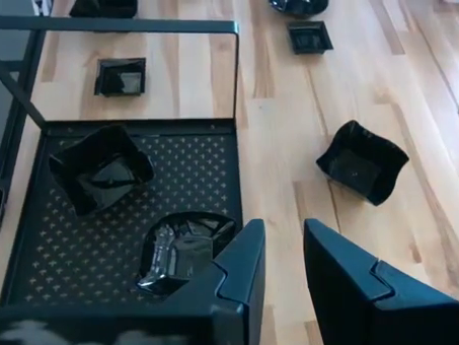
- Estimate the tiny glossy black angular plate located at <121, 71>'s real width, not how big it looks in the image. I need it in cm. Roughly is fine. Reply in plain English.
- Approximately 6 centimeters.
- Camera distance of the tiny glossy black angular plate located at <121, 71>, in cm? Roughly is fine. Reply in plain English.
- Close to 44 centimeters.
